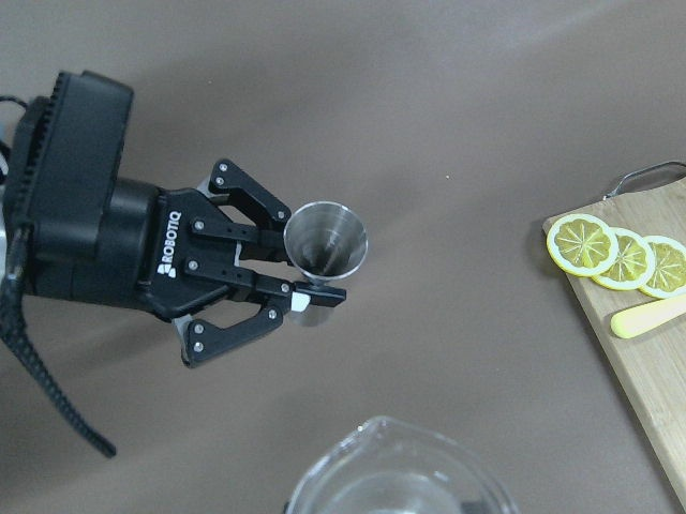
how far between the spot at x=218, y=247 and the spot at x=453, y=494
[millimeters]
271 millimeters

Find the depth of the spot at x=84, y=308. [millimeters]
459 millimeters

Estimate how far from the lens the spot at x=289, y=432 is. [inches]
16 inches

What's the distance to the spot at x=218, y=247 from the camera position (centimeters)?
29 centimeters

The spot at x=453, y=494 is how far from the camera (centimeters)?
39 centimeters

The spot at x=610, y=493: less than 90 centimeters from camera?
yes

